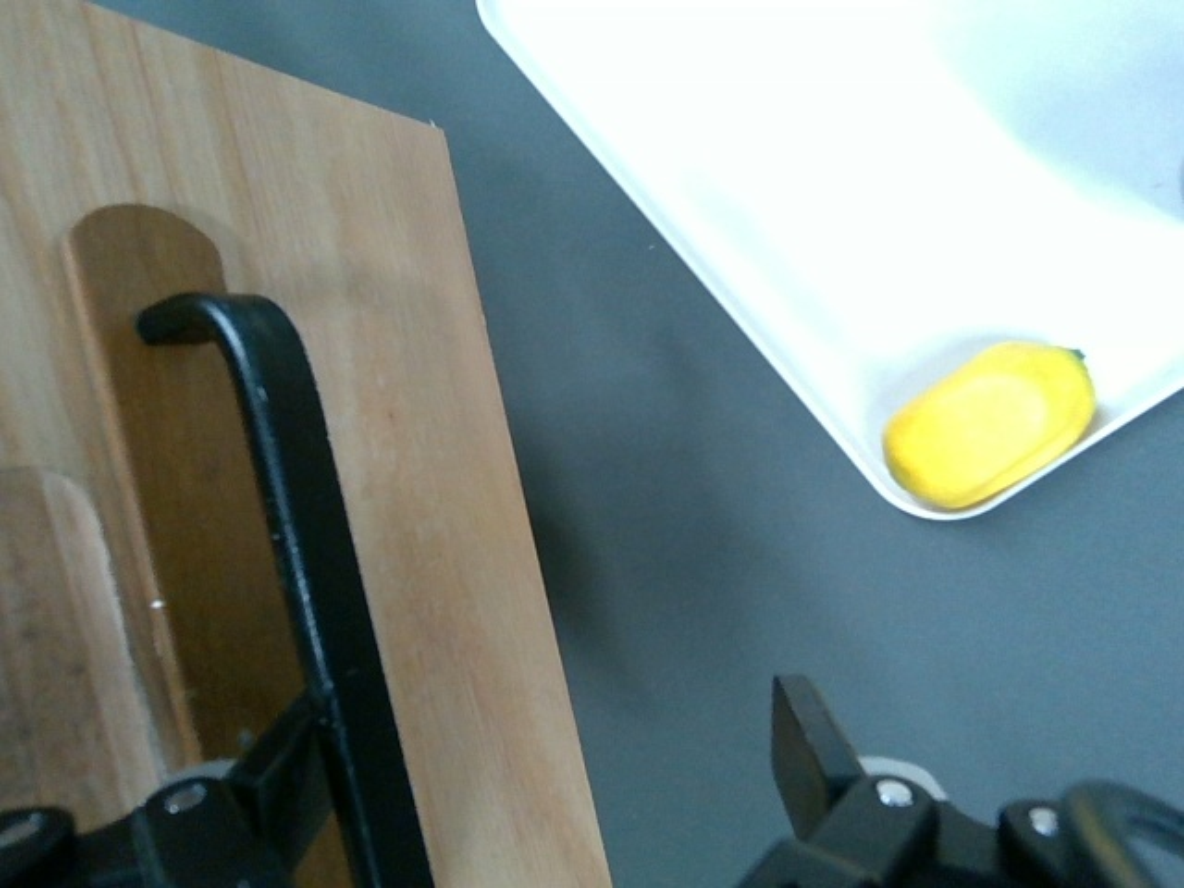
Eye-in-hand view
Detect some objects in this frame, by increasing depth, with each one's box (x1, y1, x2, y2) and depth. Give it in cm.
1. yellow toy fruit: [882, 342, 1095, 509], 27.8 cm
2. white tray: [477, 0, 1184, 518], 32.1 cm

